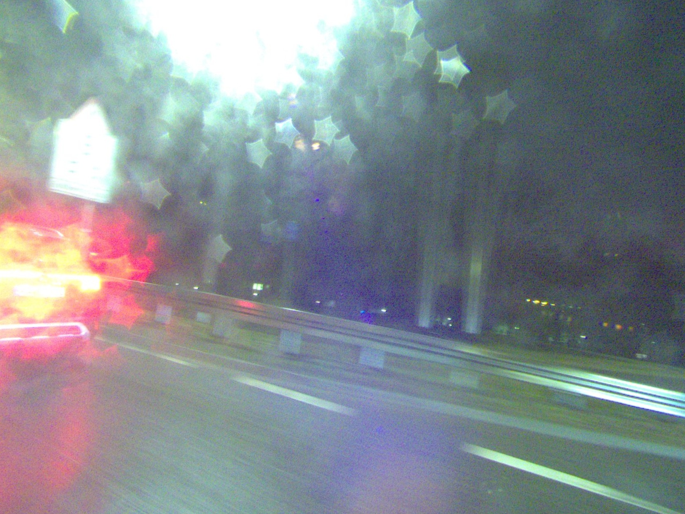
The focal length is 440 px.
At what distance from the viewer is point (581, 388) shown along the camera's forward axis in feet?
18.8

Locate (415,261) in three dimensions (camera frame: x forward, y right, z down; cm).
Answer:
(1894, 315, 21)

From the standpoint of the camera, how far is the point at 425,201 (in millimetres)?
18328

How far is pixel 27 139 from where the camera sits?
373 inches

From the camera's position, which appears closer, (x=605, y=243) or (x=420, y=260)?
(x=420, y=260)

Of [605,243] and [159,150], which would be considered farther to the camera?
[605,243]

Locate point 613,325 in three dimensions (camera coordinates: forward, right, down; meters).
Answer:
(52.45, 32.29, 7.95)

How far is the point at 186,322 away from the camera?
863 cm

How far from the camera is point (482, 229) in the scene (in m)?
18.5

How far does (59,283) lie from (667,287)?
72.8 meters

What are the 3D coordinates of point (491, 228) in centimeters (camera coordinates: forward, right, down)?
(1846, 626, -114)

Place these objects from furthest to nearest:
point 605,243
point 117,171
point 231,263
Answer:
1. point 605,243
2. point 231,263
3. point 117,171

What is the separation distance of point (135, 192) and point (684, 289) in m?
70.4

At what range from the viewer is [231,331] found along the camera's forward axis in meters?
8.40

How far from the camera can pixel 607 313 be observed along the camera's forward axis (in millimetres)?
51829

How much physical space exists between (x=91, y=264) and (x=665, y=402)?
7.35 metres

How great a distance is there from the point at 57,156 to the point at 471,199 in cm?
1485

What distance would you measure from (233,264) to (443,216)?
37.4m

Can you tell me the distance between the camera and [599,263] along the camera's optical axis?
186 feet

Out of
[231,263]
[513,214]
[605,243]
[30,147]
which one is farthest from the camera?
[605,243]

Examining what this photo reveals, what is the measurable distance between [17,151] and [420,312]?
45.6 ft

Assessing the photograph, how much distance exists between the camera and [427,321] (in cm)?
1769

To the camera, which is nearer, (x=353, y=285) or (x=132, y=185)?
(x=132, y=185)
